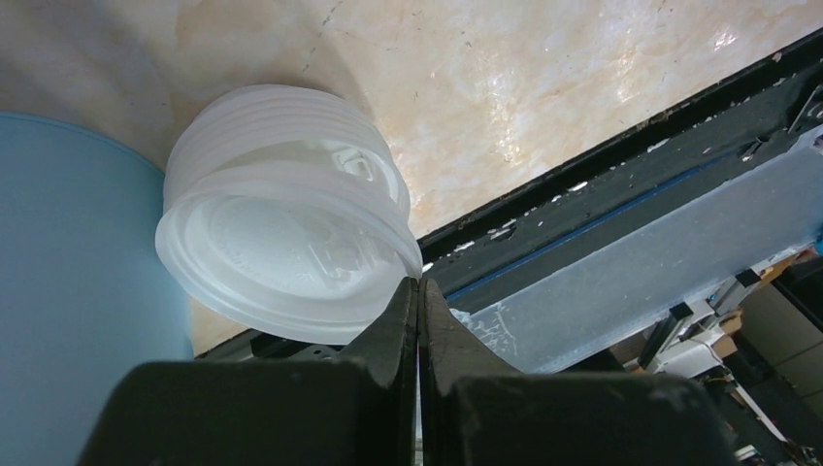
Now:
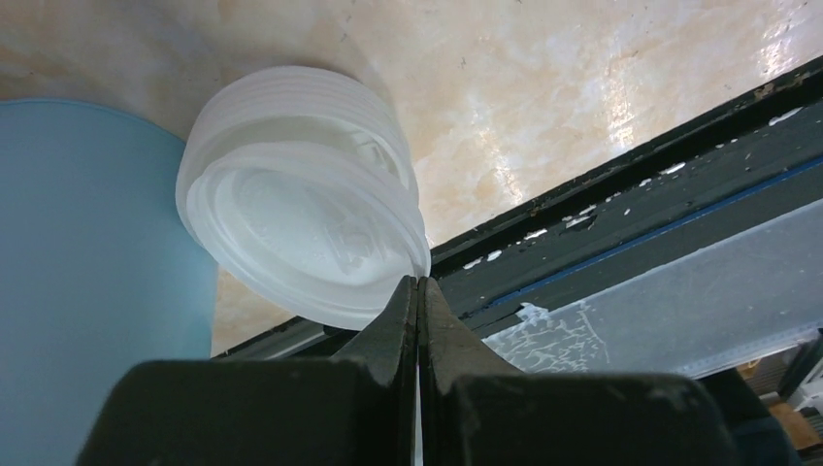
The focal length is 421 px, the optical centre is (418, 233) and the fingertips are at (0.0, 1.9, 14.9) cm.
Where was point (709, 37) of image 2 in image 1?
[611, 82]
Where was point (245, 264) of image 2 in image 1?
[219, 293]
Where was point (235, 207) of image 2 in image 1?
[207, 237]
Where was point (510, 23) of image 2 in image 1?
[459, 63]
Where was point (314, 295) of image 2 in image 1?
[296, 314]
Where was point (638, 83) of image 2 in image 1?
[557, 116]
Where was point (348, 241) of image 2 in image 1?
[335, 256]
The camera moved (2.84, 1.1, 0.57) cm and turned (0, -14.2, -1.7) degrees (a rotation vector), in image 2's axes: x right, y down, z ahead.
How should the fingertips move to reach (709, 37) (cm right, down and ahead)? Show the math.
In image 1: (611, 82)
Lens distortion: small
Without the rotation = (611, 82) rotated by (0, 14.2, 1.7) degrees = (762, 65)
Parallax in x = 762 - 709 = 53 px
Pixels from centre = 762 - 418 = 344 px
Depth = (focal length × move right - pixels from centre × move ahead) / parallax = (421 × 2.84 - 344 × 0.57) / 53 = (1195.64 - 196.08) / 53 = 999.56 / 53 = 18.9 cm
Right of the camera ≈ 13.3 cm
Down from the camera ≈ -8.9 cm
From the fingertips = (right, down, depth) - fingertips = (13.3, -8.9, 18.9) - (0.0, 1.9, 14.9) = (13.3, -10.8, 4.0) cm
Between the fingers? no
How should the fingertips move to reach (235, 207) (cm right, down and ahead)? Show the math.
In image 1: (207, 237)
Lens distortion: small
Without the rotation = (207, 237) rotated by (0, 14.2, 1.7) degrees = (325, 232)
Parallax in x = 325 - 235 = 90 px
Pixels from centre = 325 - 418 = -93 px
Depth = (focal length × move right - pixels from centre × move ahead) / parallax = (421 × 2.84 - (-93) × 0.57) / 90 = (1195.64 - (-53.01)) / 90 = 1248.65 / 90 = 13.9 cm
Right of the camera = (x - centre x) × depth / focal length = (235 - 418) × 13.9 / 421 = -6.0 cm
Down from the camera = (y - centre y) × depth / focal length = (207 - 233) × 13.9 / 421 = -0.9 cm
From the fingertips = (right, down, depth) - fingertips = (-6.0, -0.9, 13.9) - (0.0, 1.9, 14.9) = (-6.0, -2.8, -1.0) cm
Between the fingers? no
